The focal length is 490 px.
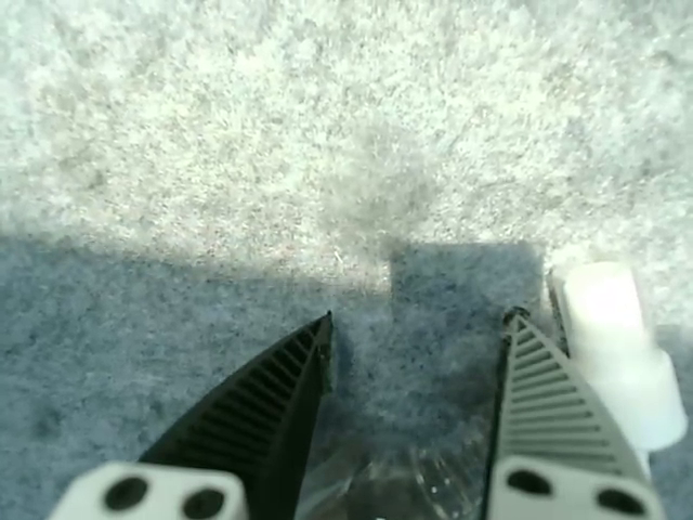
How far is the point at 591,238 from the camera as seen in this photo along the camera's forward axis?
11.6 cm

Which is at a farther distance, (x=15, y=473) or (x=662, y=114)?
(x=15, y=473)

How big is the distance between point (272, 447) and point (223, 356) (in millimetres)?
45

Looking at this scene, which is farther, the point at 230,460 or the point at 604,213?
the point at 604,213

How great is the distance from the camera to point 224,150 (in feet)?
0.380

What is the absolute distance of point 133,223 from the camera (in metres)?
0.122

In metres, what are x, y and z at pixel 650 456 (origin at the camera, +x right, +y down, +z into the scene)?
(0.082, 0.053, 0.132)

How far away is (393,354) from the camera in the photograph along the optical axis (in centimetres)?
12.8

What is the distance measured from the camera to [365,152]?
114mm

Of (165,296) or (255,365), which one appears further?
(165,296)

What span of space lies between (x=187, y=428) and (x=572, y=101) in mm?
104

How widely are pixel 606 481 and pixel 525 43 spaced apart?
8.6 cm

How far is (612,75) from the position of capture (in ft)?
0.349

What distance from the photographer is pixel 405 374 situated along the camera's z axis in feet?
0.423

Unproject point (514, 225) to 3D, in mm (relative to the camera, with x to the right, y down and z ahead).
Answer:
(40, -8, 117)

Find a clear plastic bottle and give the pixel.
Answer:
[412, 482]

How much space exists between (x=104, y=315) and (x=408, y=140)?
0.298ft

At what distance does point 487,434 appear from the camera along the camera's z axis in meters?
0.132
